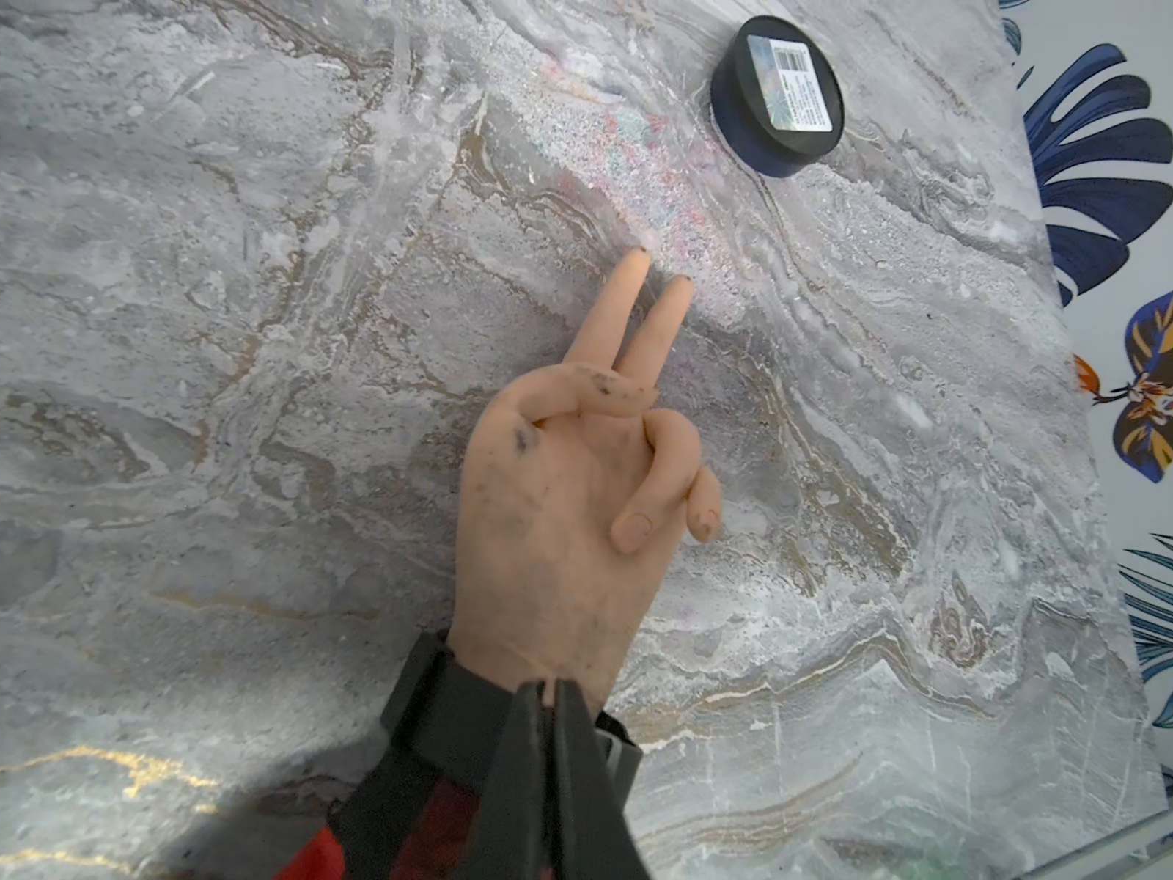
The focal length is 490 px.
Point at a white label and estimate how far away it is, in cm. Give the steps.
Pixel: (792, 96)
Opposite edges: (776, 40), (803, 130)
Apparent span = √((803 − 776)² + (130 − 40)²) = 94 px
Real span ≈ 5.7 cm
Depth = focal length × real span / apparent span = 490 × 5.7 / 94 = 29.7 cm
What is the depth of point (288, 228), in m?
0.190
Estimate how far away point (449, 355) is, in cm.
20.6
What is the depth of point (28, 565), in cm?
14.3
